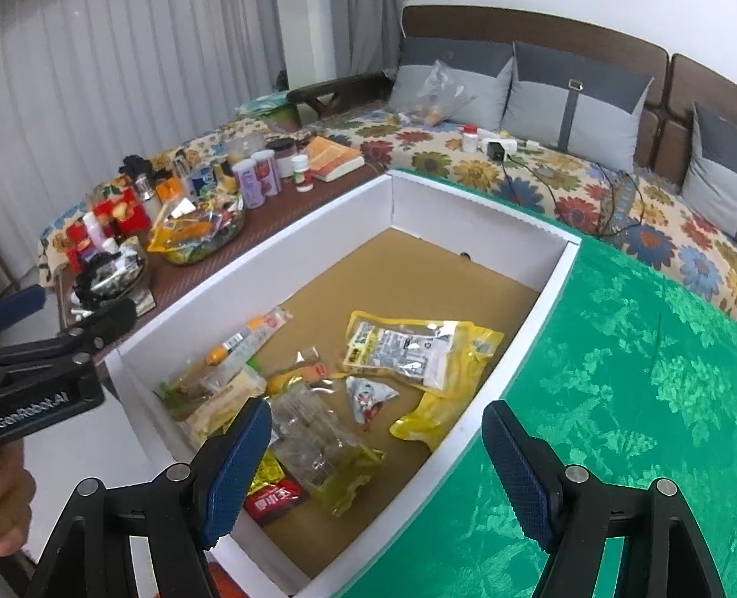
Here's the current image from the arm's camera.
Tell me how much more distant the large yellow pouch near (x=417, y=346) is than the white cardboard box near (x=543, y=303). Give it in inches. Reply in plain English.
Depth difference is 2.4 in.
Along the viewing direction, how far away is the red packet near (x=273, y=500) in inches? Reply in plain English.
I'd say 10.3 in.
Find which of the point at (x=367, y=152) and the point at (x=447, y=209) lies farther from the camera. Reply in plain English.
I'd go with the point at (x=367, y=152).
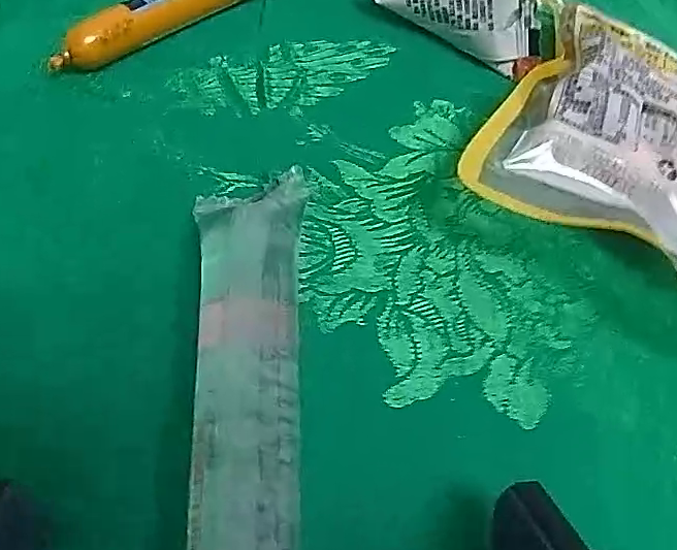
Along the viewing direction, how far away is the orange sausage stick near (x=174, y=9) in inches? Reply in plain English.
I'd say 7.4 in.
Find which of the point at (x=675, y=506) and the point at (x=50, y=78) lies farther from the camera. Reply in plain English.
I'd go with the point at (x=50, y=78).
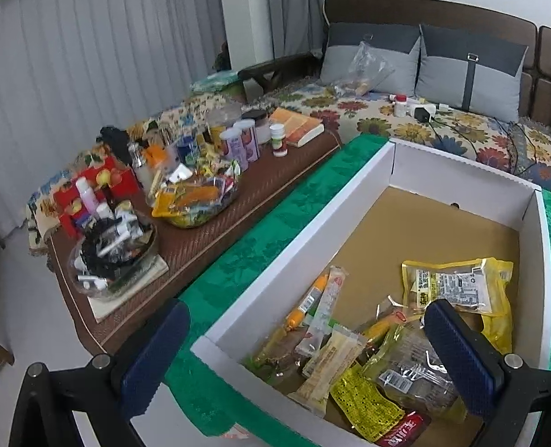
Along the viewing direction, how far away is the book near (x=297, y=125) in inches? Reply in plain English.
I'd say 36.0 in.
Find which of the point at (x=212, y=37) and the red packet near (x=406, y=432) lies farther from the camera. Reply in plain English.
I'd go with the point at (x=212, y=37).
